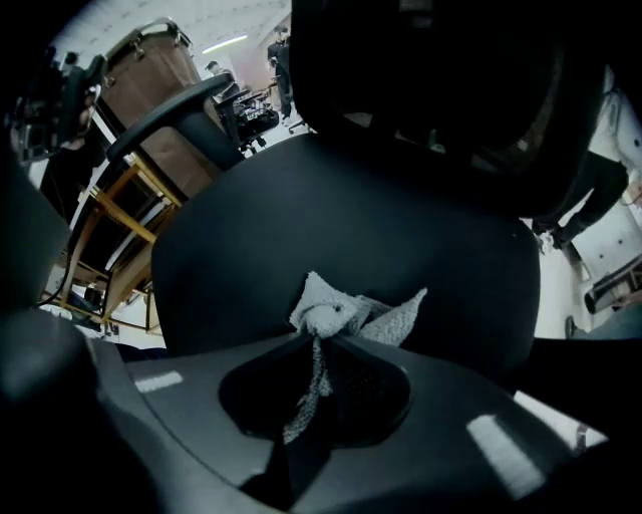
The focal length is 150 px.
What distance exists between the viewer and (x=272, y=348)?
7.4 cm

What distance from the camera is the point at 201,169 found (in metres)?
0.481

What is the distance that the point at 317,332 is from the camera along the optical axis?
98mm

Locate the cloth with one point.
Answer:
[354,313]

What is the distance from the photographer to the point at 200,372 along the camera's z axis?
0.153ft

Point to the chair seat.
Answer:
(341, 221)

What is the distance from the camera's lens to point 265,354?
0.223ft

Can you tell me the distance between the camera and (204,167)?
485mm
